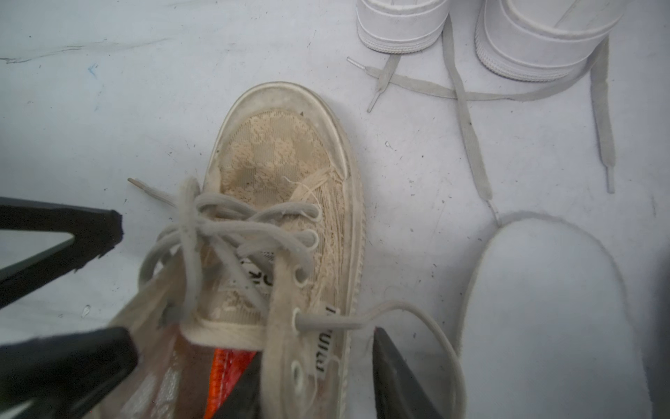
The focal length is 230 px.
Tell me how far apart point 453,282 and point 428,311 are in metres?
0.02

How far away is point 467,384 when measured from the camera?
119 millimetres

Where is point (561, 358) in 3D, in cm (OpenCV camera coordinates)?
(12.2, 7.2, 12.1)

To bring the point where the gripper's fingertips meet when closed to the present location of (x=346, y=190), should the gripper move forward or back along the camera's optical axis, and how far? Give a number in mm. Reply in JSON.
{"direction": "forward", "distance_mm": 39}

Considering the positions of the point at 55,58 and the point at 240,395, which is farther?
the point at 55,58

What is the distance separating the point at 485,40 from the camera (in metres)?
0.18

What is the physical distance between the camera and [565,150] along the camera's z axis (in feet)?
0.55

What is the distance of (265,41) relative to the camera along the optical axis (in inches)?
8.96

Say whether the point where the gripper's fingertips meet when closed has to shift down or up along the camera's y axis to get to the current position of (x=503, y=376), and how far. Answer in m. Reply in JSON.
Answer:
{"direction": "down", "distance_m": 0.029}

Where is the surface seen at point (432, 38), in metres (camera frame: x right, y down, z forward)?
(0.087, -0.130, 0.192)

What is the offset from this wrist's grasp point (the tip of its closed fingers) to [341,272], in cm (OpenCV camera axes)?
(0.7, -2.1, 2.2)

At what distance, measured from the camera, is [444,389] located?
13.1 centimetres

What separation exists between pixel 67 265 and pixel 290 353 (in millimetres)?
102

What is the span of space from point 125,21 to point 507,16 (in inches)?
14.42

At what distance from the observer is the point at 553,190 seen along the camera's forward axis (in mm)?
160

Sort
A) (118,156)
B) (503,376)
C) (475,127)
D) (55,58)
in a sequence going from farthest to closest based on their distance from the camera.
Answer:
(55,58), (118,156), (475,127), (503,376)

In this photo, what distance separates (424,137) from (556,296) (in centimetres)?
12.2

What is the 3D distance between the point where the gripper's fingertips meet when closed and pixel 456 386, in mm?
79

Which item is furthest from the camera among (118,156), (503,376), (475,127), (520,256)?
(118,156)

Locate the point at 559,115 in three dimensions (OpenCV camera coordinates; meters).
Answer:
(0.177, -0.066, 0.177)

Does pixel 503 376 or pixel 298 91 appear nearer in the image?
pixel 503 376

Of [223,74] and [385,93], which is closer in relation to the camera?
[385,93]

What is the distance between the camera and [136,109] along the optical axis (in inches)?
8.53

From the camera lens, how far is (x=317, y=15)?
23.2 cm

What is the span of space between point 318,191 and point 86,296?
18.2cm

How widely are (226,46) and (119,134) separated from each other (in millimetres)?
125

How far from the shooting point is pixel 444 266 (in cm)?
15.1
